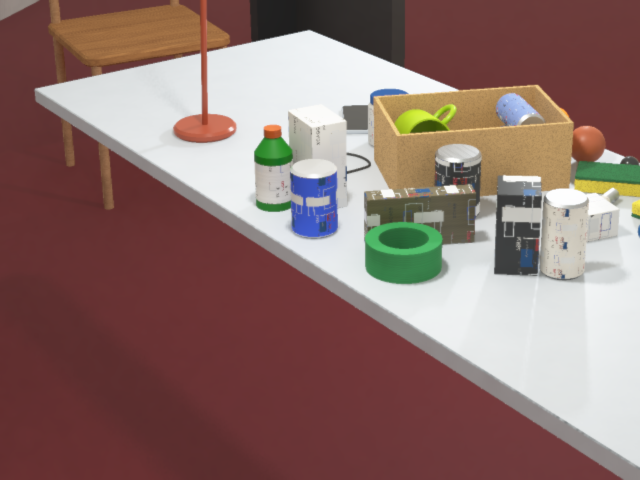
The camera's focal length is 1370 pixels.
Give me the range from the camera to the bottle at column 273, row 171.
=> 7.3 ft
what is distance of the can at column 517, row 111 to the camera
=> 7.7 ft
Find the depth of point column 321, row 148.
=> 7.3 ft
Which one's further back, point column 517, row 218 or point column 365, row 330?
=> Point column 365, row 330
